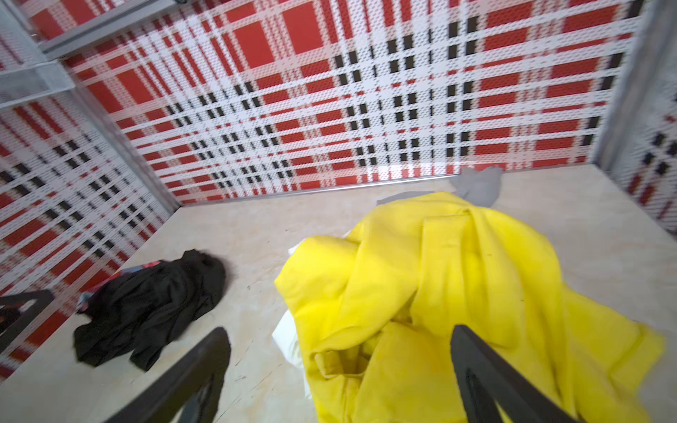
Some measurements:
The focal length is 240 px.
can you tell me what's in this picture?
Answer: a gripper is over a pale surface with crumpled yellow, black and grey cloth items on it, enclosed by perforated panels with a red plaid pattern behind them.
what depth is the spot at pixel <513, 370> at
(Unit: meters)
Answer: ~0.068 m
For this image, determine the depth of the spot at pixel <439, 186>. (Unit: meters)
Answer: ~0.532 m
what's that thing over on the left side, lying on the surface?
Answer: a crumpled black piece of fabric
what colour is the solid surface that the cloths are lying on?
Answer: it's a pale beige or cream colour.
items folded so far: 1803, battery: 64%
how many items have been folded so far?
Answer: 1803 items have been folded so far.
